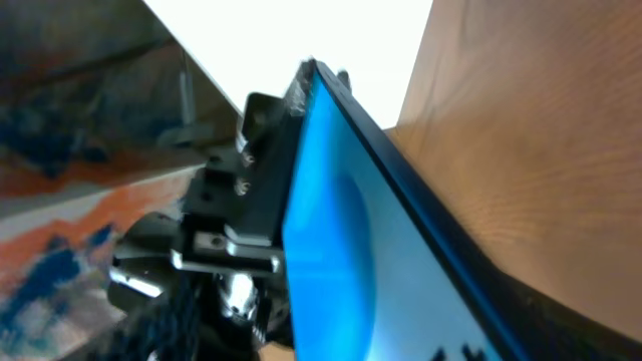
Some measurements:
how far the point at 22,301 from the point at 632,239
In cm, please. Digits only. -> 119.7
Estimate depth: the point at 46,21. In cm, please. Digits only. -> 86.7
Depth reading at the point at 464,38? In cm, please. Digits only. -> 39.9
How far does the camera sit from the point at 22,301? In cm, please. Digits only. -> 83.9
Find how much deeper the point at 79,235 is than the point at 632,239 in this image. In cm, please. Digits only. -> 59.6
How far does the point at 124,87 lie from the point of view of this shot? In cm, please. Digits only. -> 91.1
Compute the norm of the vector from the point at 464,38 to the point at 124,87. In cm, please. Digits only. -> 89.2
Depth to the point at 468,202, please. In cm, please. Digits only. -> 53.0
